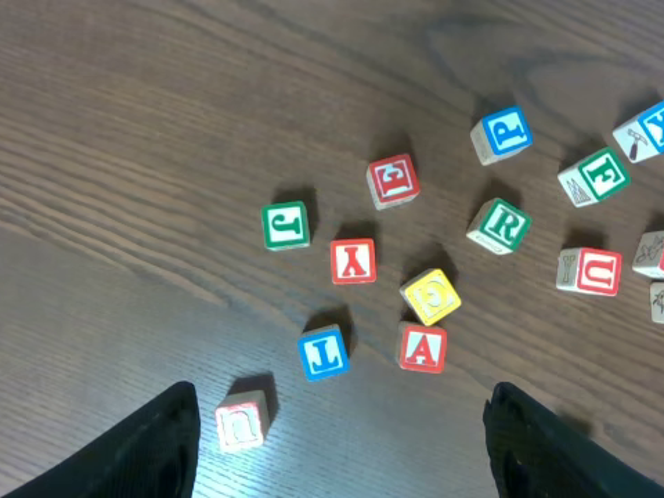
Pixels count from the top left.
<question>If the blue-lettered cube seen at (323,345) were in the middle of the frame, which direction, right or left, would the camera turn to put the yellow cube seen at (429,295) there instead?
[A] left
[B] right</question>
<answer>B</answer>
<question>Seen from the camera, does reaching the blue-lettered cube seen at (323,345) from its left put the hand between the yellow cube seen at (429,295) and the blue-lettered cube seen at (323,345)?
[A] yes
[B] no</question>
<answer>B</answer>
